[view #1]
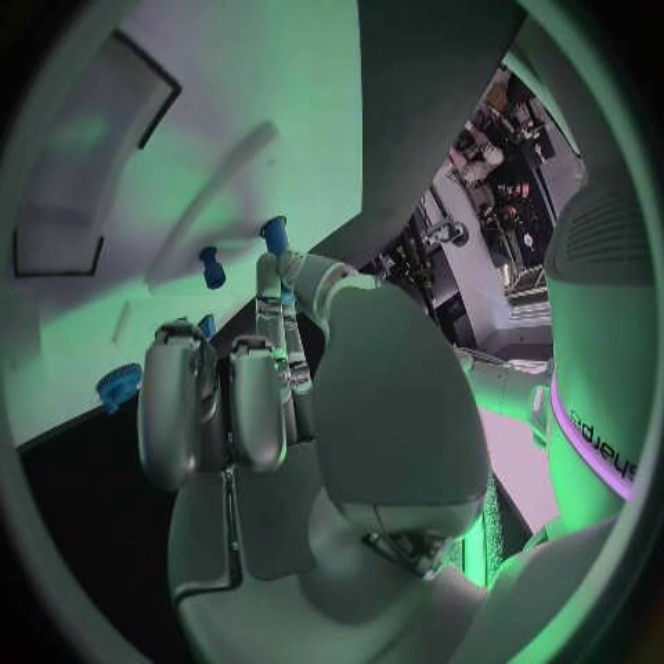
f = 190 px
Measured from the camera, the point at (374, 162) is 0.14m away.
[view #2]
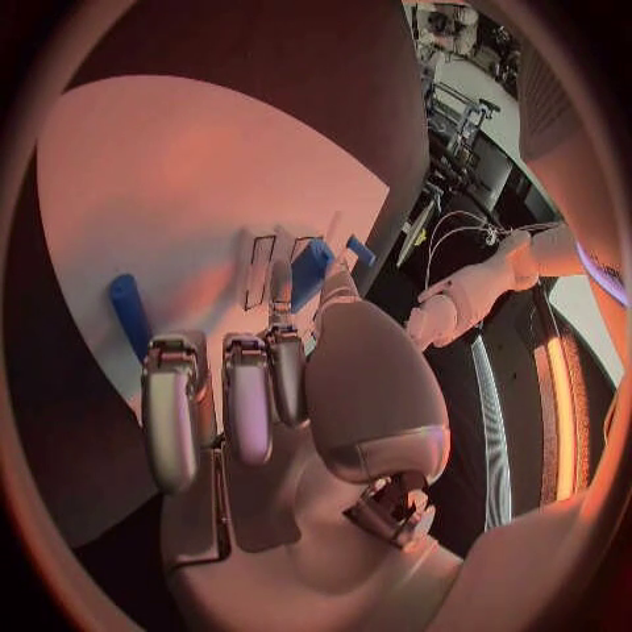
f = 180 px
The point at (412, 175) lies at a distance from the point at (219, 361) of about 0.51m.
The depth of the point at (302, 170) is 0.12m.
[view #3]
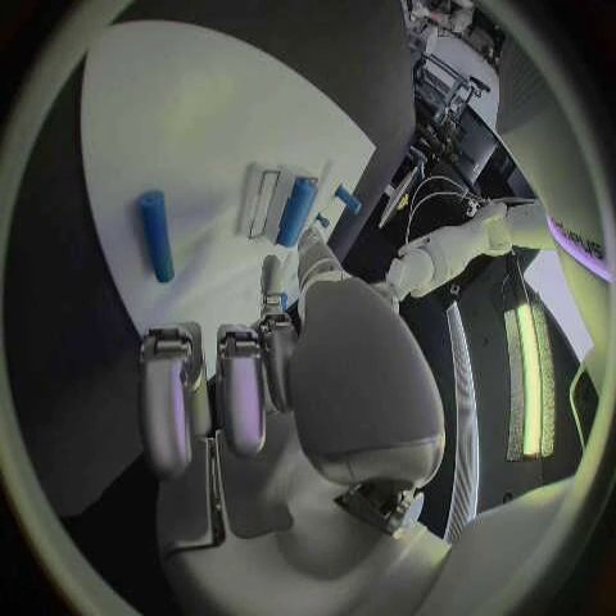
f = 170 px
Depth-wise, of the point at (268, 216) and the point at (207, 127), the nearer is the point at (207, 127).
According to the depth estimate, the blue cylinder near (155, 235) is 0.07m from the camera.
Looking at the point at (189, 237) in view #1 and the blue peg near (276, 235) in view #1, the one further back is the blue peg near (276, 235) in view #1.
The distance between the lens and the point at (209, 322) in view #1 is 0.18m.
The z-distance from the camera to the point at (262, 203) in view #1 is 0.11m.
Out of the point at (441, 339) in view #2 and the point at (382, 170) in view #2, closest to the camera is the point at (382, 170) in view #2.
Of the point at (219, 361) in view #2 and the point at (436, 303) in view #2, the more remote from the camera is the point at (436, 303) in view #2.
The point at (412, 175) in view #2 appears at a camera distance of 0.35m.
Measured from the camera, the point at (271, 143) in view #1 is 0.07m away.
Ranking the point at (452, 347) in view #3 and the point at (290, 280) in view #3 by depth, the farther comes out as the point at (452, 347) in view #3.
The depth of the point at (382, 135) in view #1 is 0.11m.
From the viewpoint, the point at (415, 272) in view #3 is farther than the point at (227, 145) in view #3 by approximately 0.26m.
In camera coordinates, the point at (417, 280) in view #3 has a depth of 0.35m.
